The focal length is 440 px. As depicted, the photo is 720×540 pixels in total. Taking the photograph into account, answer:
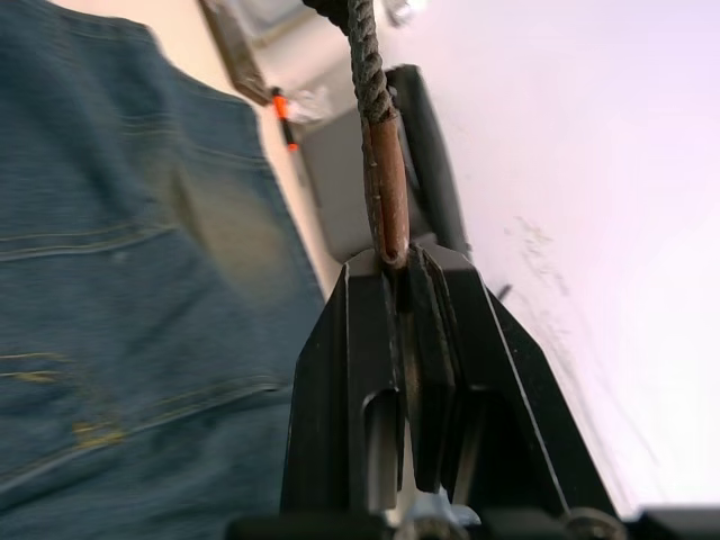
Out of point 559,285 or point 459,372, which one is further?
point 559,285

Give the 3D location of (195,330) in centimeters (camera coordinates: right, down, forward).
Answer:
(-10.1, 3.9, 26.9)

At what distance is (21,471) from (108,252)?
0.375 ft

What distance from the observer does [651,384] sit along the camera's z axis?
56.2 centimetres

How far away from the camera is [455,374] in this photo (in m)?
0.062

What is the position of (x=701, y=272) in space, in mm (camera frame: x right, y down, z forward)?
(428, 8, 551)

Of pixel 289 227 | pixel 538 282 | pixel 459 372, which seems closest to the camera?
pixel 459 372

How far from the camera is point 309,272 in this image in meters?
0.492

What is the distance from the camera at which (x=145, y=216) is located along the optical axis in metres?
0.268

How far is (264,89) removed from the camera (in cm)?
57.8

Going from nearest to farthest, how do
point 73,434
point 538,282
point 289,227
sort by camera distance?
point 73,434 < point 289,227 < point 538,282

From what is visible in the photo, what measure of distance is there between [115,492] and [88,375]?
0.051 m

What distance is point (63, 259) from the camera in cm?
20.9

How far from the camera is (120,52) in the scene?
30.0cm

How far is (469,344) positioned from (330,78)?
591mm

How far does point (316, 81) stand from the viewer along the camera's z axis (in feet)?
1.952

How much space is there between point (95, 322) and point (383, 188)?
0.626ft

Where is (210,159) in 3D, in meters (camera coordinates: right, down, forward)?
(-0.133, -0.095, 0.392)

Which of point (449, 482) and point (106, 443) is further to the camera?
point (106, 443)

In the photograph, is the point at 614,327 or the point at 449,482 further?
the point at 614,327

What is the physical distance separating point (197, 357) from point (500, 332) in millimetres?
232

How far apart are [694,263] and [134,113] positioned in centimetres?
63.8

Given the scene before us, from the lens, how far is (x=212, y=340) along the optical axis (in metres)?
0.278
